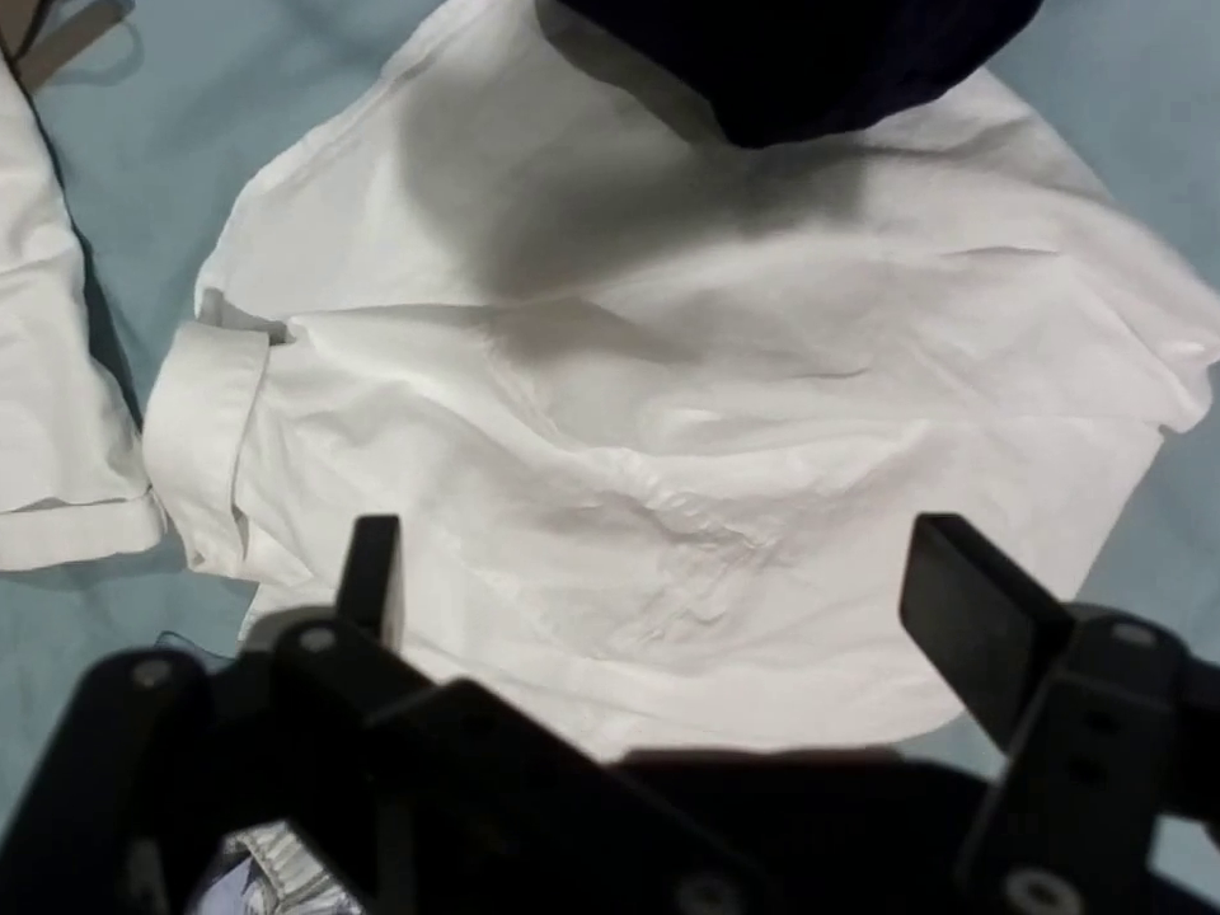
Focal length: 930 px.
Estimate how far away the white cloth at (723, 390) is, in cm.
38.0
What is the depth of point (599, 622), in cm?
38.6
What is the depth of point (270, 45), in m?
0.38
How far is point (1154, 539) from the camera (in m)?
0.40
